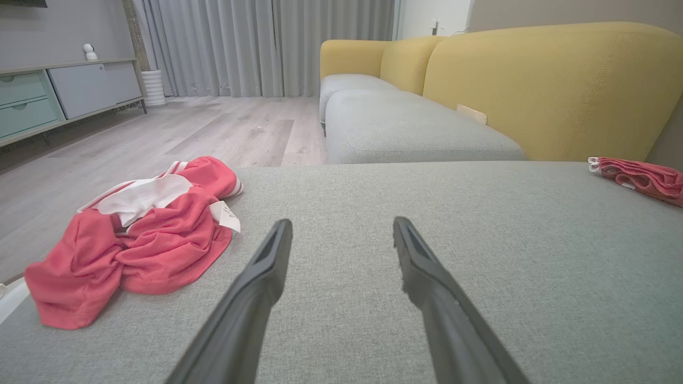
Order the crumpled garment @ (139, 246) and the surface at (438, 276) by distance to the camera: which is closest?
the surface at (438, 276)
Which lies at a shorter distance from the camera: the surface at (134, 365) or the surface at (501, 270)?
the surface at (134, 365)
Find out if the surface at (585, 58) is farther than 1000 millimeters from the camera
no
How far does the camera sit from the surface at (342, 301)? (in mm) Roughly is fine.
approximately 230 millimeters
